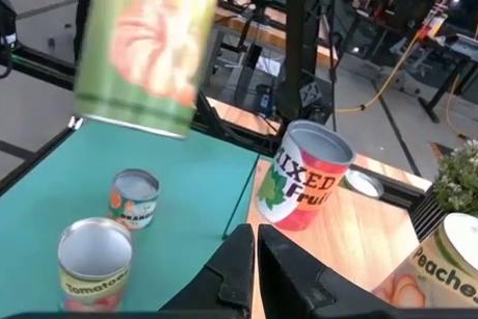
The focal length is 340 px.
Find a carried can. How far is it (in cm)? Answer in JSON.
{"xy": [143, 62], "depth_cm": 16.8}
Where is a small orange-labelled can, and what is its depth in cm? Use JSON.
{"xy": [133, 197], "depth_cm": 41.5}
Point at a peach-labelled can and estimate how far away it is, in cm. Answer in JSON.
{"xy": [461, 264], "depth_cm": 20.4}
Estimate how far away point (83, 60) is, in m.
0.172
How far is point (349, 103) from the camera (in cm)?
349.8
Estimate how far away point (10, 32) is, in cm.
64.1
